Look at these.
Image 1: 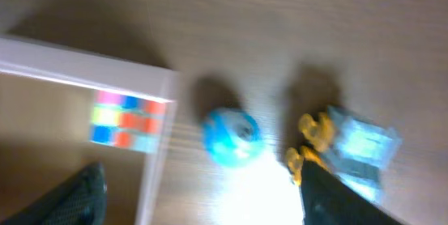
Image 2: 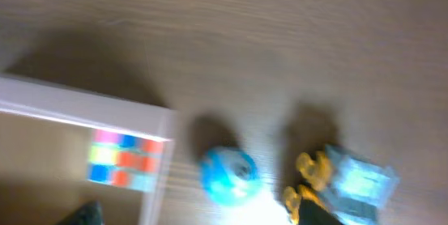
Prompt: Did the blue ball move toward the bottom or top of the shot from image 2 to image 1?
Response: top

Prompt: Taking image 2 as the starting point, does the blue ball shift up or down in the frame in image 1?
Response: up

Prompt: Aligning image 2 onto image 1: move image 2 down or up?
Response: up

